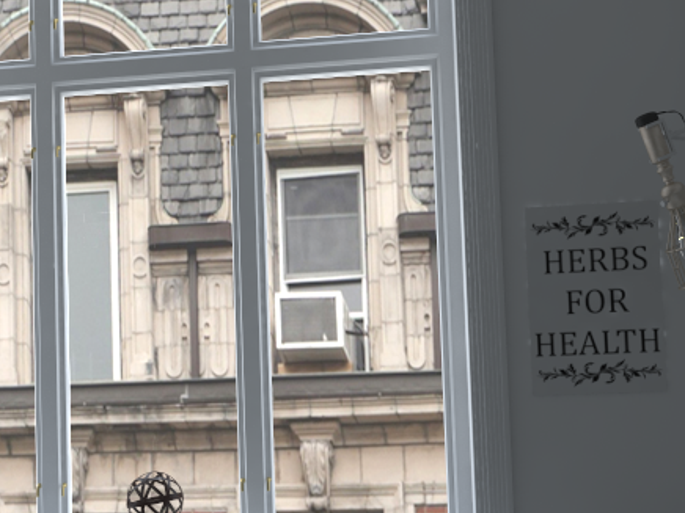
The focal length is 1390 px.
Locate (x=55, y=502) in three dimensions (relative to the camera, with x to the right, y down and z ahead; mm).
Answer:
(-785, 675, 3738)

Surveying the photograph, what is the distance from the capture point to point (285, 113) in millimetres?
3901

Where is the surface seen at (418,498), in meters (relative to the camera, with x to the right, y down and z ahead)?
(0.20, 0.65, 3.71)

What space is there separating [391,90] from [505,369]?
0.92 meters

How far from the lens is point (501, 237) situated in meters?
3.45

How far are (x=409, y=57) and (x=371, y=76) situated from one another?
0.38ft

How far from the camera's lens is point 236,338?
12.4ft

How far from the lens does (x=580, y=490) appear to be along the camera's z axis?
334cm

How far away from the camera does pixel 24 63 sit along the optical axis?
13.0 ft

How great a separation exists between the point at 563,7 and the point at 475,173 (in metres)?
0.46

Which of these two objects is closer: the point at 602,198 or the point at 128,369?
the point at 602,198

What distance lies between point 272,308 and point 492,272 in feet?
2.24

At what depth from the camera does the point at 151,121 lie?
3925 millimetres

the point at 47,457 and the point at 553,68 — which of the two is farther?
the point at 47,457

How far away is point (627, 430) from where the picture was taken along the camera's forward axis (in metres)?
3.35

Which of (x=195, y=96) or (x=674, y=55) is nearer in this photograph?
(x=674, y=55)

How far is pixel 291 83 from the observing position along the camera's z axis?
3913 mm

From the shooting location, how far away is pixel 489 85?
350cm

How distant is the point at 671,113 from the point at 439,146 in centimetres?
64

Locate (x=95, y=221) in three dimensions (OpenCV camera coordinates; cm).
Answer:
(-69, -10, 389)

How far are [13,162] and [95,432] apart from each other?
808 millimetres
